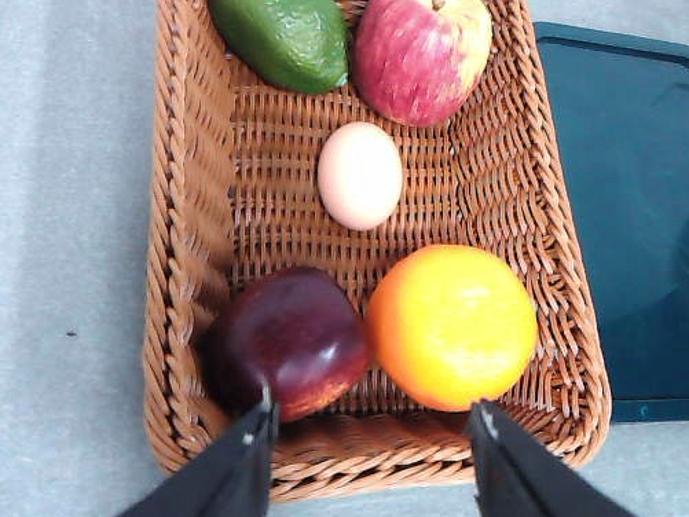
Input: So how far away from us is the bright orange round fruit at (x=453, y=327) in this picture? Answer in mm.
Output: 262 mm
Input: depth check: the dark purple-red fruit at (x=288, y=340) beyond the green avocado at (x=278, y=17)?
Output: no
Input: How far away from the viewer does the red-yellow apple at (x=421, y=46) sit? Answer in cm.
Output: 30.7 cm
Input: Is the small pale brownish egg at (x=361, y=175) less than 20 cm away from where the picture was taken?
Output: no
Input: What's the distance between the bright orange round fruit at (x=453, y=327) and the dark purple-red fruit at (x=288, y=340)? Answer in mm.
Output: 70 mm
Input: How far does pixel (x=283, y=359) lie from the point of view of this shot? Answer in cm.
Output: 24.3 cm
